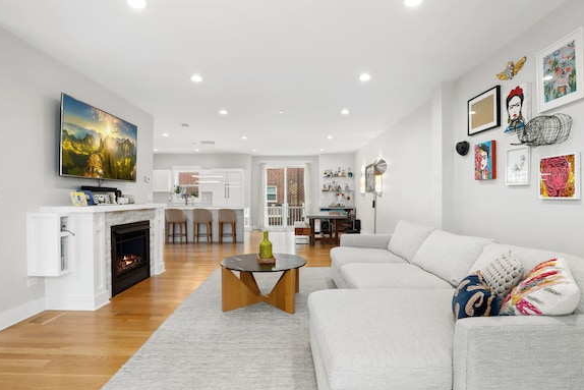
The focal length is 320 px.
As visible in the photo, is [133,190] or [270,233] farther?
[270,233]

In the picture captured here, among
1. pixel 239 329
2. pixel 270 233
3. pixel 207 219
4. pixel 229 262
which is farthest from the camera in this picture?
pixel 270 233

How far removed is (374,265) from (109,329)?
2.48 m

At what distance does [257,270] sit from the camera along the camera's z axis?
9.68 ft

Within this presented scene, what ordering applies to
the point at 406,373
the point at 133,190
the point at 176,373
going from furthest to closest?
the point at 133,190
the point at 176,373
the point at 406,373

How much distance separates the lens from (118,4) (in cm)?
238

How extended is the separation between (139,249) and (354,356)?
155 inches

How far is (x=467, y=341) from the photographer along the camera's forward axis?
1.32 meters

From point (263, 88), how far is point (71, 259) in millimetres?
2921

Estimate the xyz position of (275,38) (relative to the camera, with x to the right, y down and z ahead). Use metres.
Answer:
(-0.15, -1.40, 2.90)

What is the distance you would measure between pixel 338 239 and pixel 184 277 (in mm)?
4437

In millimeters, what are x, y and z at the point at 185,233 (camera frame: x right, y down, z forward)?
(-2642, 963, 7905)

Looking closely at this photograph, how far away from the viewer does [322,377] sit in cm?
160

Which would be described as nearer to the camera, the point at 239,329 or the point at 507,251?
the point at 507,251

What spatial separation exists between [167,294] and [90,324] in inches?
37.8

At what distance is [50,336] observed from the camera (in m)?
2.58

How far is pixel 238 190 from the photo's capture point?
10225 millimetres

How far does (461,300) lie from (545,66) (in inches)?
83.7

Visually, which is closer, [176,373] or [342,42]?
[176,373]

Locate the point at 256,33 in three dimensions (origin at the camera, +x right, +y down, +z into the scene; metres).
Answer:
(-0.31, -1.40, 2.81)

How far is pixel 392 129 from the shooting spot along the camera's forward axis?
21.6 feet

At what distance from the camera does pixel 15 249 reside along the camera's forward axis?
112 inches

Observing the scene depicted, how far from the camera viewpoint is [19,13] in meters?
2.52
